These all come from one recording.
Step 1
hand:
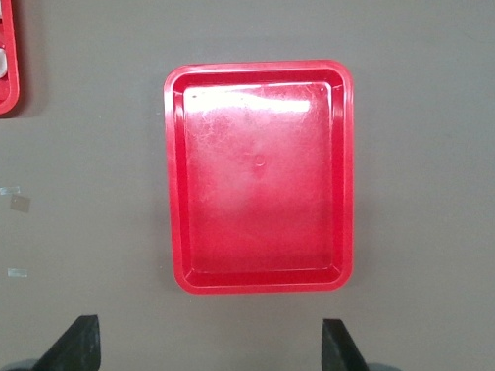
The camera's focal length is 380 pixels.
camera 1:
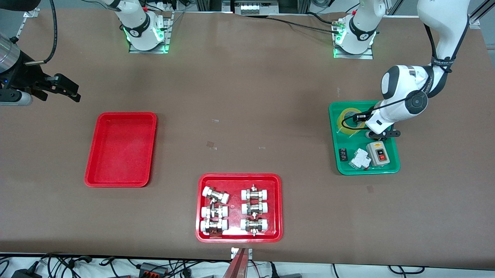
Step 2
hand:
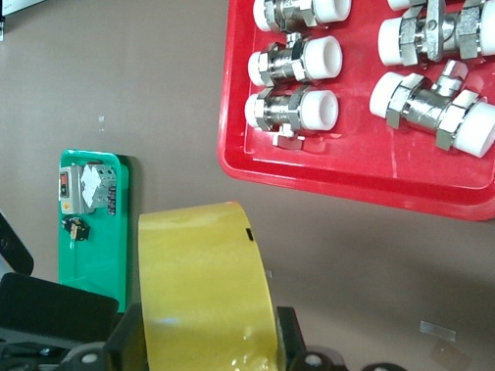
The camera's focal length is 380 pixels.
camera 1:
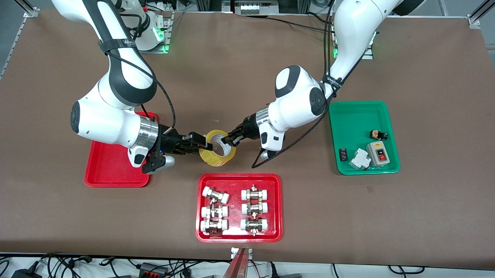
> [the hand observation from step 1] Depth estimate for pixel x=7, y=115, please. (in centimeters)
55.5 centimeters
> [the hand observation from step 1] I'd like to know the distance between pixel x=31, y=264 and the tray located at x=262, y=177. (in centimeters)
38.7 centimeters
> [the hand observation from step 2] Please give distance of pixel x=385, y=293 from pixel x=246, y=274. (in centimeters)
29.1 centimeters
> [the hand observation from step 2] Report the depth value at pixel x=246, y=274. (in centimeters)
14.3 centimeters
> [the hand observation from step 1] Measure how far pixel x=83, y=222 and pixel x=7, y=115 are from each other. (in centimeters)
19.5 centimeters
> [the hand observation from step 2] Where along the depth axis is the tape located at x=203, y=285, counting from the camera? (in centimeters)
14.1 centimeters
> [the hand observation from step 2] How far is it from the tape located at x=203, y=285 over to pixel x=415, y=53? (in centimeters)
27.7 centimeters
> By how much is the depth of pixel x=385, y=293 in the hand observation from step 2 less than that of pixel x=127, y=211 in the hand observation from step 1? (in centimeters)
18.8 centimeters
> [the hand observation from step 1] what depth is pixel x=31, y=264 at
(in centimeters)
58.3 centimeters
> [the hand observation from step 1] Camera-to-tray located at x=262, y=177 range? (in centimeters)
56.8 centimeters
